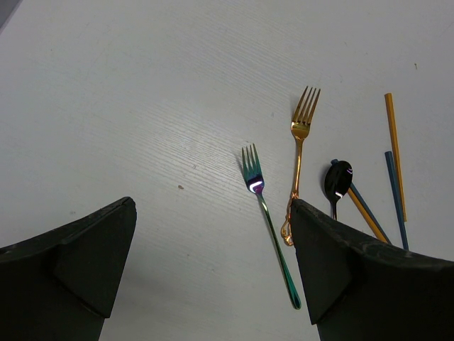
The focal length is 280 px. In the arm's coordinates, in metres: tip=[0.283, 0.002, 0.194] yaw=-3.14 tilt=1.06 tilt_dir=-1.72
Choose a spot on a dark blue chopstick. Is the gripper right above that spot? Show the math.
Dark blue chopstick: pixel (390, 161)
Where the gripper would land: (177, 210)
Offset right in the picture: about 0.295 m
Offset up in the picture: about 0.072 m
Picture right, in the arm's axes = (cos(yaw), sin(yaw)) = (cos(-3.14), sin(-3.14)) = (-1.000, -0.002)
Picture up, in the arm's axes = (-sin(yaw), cos(yaw)) = (0.002, -1.000)
Move = offset right * picture right + offset up * picture up = 0.295 * (-1.000, -0.002) + 0.072 * (0.002, -1.000) = (-0.295, -0.073) m
Target = tip + move = (0.283, 0.002) + (-0.295, -0.073) = (-0.012, -0.071) m
Distance to move = sqrt((-0.295)^2 + (-0.073)^2) = 0.304 m
Lined up (within 0.02 m)? 0.304 >= 0.02, so no
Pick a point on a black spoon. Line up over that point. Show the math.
Black spoon: pixel (338, 179)
Where the gripper would land: (177, 210)
Offset right in the picture: about 0.198 m
Offset up in the picture: about 0.041 m
Picture right, in the arm's axes = (cos(yaw), sin(yaw)) = (cos(-3.14), sin(-3.14)) = (-1.000, -0.002)
Picture up, in the arm's axes = (-sin(yaw), cos(yaw)) = (0.002, -1.000)
Move = offset right * picture right + offset up * picture up = 0.198 * (-1.000, -0.002) + 0.041 * (0.002, -1.000) = (-0.198, -0.041) m
Target = tip + move = (0.283, 0.002) + (-0.198, -0.041) = (0.085, -0.039) m
Distance to move = sqrt((-0.198)^2 + (-0.041)^2) = 0.202 m
Lined up before the move (within 0.02 m)? 0.202 >= 0.02, so no
